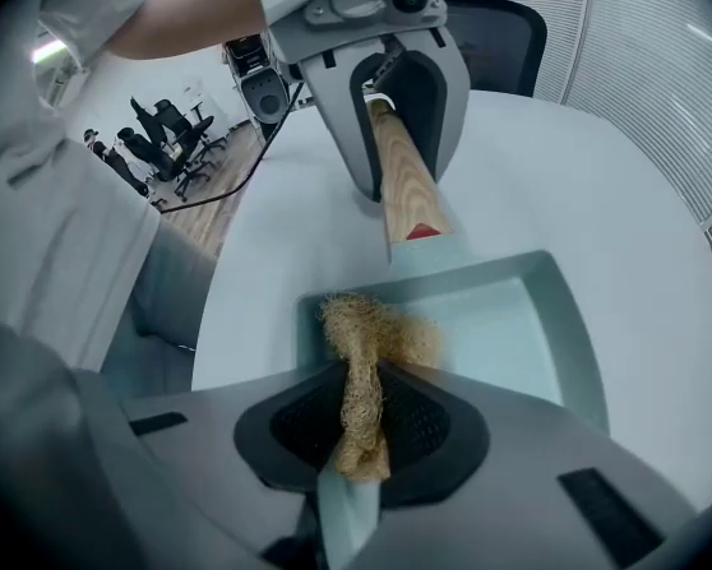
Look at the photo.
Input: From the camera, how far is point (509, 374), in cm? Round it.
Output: 10 cm
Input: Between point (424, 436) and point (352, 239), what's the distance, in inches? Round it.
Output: 6 in
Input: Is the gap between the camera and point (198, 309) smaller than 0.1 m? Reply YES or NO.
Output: NO
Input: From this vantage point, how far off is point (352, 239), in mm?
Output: 165 mm
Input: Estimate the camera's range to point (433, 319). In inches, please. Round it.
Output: 5 in
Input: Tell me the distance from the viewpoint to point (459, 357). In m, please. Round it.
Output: 0.11 m
